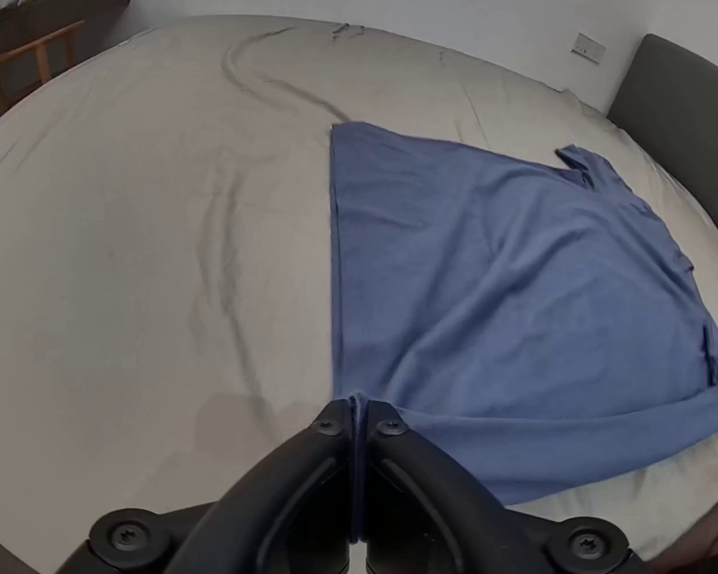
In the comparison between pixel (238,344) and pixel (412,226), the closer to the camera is pixel (238,344).
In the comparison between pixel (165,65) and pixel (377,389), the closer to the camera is pixel (377,389).
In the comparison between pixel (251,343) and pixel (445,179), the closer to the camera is pixel (251,343).
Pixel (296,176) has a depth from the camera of 34.9 centimeters.
